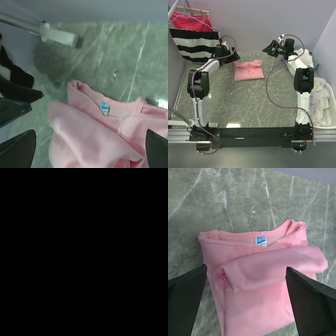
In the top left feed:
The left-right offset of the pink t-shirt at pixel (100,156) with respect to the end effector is 0.4 inches right.
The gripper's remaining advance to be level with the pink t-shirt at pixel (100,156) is 1.1 inches.
